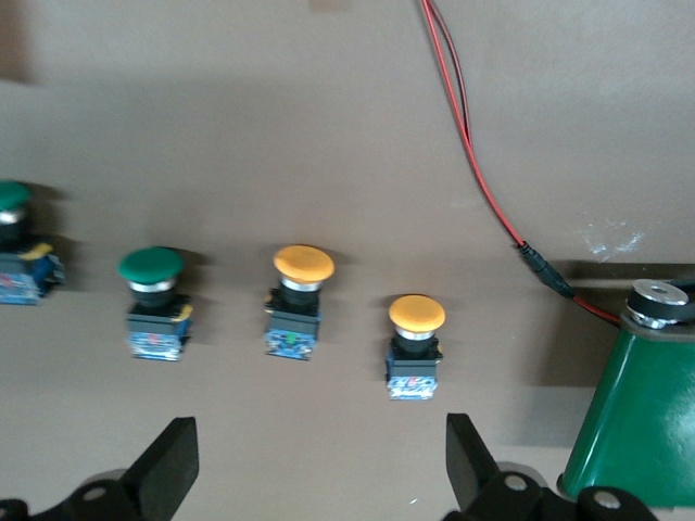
Of the surface at (457, 169) and the surface at (463, 429), which lies nearer to the camera? Tell me briefly. -> The surface at (463, 429), I think.
Measure how far the surface at (429, 214) and the surface at (628, 446) are from each other. Tell me briefly. -> About 0.208 m apart.
What is the direct line distance between the surface at (608, 205) and the surface at (457, 169)? Tell me briefly. -> Roughly 0.107 m in a straight line.
Of the surface at (628, 446) and the surface at (214, 52), which lies nearer to the camera? Tell me briefly. -> Going with the surface at (214, 52).
What is the depth value of the surface at (429, 214)? Answer in a sentence. -> I'd estimate 0.285 m.
Is the surface at (466, 274) at less than 0.2 m from the camera? Answer yes or no. -> No.
